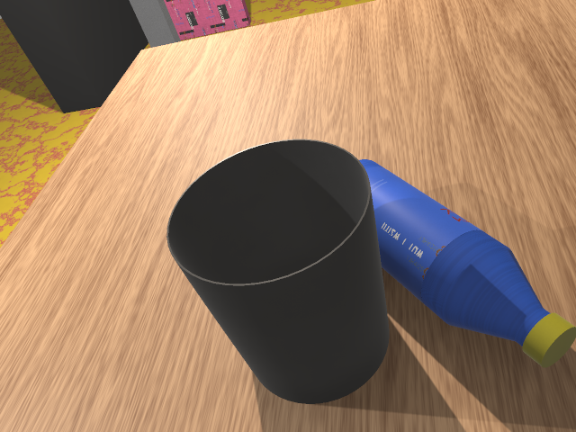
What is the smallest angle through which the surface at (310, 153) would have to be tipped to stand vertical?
Approx. 2 deg
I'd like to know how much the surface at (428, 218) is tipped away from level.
Approx. 4 deg
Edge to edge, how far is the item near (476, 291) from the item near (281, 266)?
Approx. 0.4 inches
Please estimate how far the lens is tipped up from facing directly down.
Approx. 49 deg
